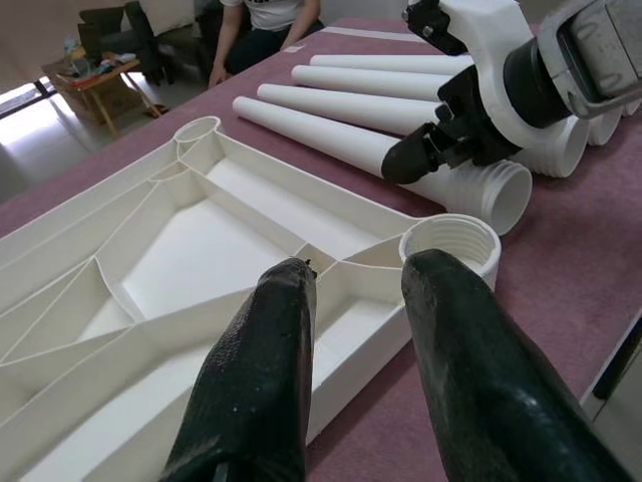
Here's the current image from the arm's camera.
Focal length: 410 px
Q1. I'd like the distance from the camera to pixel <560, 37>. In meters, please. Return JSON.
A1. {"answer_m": 0.204}

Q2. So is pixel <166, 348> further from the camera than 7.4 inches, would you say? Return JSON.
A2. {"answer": true}

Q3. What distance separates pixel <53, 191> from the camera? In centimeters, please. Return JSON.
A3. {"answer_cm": 54.1}

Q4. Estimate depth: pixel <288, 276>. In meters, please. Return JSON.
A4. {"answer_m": 0.082}

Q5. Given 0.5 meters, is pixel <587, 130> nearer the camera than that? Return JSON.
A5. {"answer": true}

